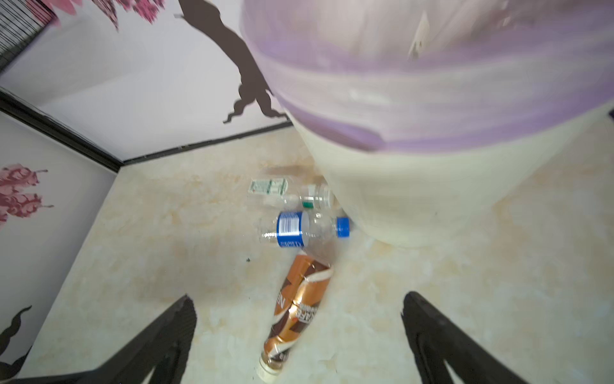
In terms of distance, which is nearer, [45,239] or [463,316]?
[463,316]

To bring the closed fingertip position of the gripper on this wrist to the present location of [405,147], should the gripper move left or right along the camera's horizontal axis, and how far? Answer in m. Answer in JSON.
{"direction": "right", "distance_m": 0.057}

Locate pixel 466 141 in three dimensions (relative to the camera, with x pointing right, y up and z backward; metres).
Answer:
(0.078, 0.018, -0.099)

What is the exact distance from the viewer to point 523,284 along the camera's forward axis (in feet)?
0.853

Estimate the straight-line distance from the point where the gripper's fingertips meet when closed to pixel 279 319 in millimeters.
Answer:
231

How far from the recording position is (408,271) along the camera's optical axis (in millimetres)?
306

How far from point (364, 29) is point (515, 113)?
25.3 cm

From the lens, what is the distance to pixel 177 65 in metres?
0.466

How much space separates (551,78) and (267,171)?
43.9cm

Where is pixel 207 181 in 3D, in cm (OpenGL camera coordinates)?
(-22.5, 0.2, -53.4)

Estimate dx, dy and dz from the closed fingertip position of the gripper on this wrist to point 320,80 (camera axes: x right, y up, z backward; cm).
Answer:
(1.1, 9.3, -0.3)

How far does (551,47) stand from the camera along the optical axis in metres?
0.065

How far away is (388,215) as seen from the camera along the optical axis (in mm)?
213

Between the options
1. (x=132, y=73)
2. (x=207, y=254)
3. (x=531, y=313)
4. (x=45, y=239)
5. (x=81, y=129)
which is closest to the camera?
(x=531, y=313)

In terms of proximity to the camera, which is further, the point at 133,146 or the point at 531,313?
the point at 133,146

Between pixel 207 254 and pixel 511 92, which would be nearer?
pixel 511 92

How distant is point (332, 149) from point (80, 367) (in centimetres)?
62.7

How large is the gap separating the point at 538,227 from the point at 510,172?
243 millimetres

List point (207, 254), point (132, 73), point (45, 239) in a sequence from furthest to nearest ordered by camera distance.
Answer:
point (45, 239), point (132, 73), point (207, 254)

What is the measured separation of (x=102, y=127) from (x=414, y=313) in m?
0.835

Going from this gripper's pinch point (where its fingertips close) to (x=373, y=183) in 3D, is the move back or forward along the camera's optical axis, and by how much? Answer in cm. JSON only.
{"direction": "forward", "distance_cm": 6.9}

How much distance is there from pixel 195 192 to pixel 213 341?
306 mm

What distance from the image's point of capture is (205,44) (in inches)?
16.93

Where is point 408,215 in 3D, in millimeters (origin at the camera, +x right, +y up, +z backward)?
(103, -29, -200)

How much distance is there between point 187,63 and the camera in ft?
1.521

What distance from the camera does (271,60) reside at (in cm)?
11.4

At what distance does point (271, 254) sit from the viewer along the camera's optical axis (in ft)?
1.274
